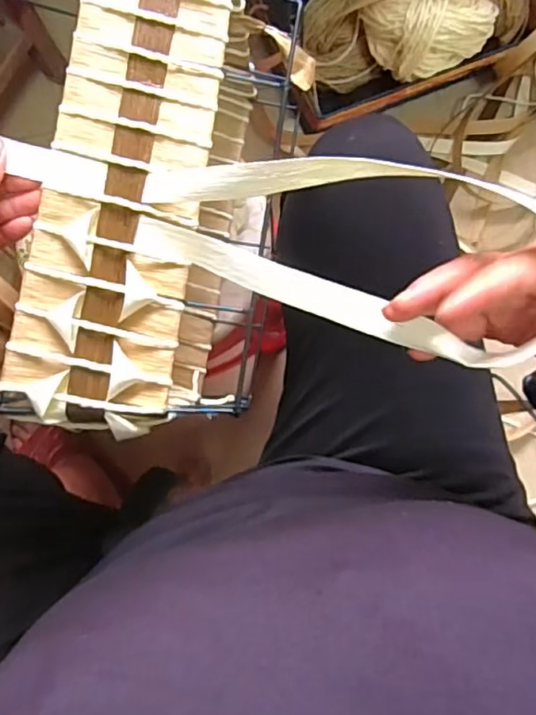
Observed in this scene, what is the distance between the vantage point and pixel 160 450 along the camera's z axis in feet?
2.938

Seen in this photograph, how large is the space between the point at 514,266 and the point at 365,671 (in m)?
0.185

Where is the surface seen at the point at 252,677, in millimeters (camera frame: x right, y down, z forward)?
(-6, 117, 240)

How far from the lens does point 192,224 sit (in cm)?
38.2

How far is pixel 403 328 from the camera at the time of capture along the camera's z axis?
32.9cm

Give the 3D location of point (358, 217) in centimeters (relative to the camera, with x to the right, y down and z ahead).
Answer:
(7.5, -11.7, 48.7)

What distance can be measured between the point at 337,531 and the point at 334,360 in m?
0.226

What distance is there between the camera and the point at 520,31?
860 millimetres

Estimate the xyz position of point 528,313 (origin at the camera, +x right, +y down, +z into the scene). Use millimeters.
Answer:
(144, -26, 335)

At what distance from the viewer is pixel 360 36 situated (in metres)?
0.809

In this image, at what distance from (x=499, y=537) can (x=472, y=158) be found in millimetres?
781

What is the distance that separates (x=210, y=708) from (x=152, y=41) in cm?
37.2

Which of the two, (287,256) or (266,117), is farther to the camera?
(266,117)

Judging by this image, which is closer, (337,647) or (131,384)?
(337,647)

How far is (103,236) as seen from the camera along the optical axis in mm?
378

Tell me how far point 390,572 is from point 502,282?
13.8 centimetres

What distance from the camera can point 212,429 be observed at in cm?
92.1

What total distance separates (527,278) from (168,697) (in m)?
0.235

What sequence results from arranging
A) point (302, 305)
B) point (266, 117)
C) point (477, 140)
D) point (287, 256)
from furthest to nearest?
point (477, 140)
point (266, 117)
point (287, 256)
point (302, 305)

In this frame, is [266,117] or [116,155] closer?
[116,155]

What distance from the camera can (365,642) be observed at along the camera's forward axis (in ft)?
0.782

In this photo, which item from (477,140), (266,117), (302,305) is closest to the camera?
(302,305)

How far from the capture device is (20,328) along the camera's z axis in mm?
375
